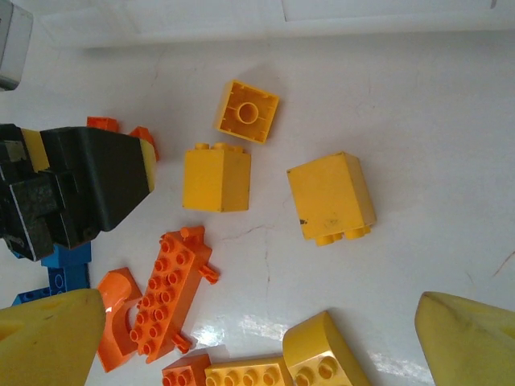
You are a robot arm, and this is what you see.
Ranking the objects by how close they appear to the image's bottom edge, closest first, does the yellow brick at pixel <217, 172> rank above the orange lego at pixel <181, 265>?
A: yes B: no

B

Which way should the gripper move sideways to bump into the orange lego at pixel <181, 265>, left or right, from the camera's view?
A: right B: left

B

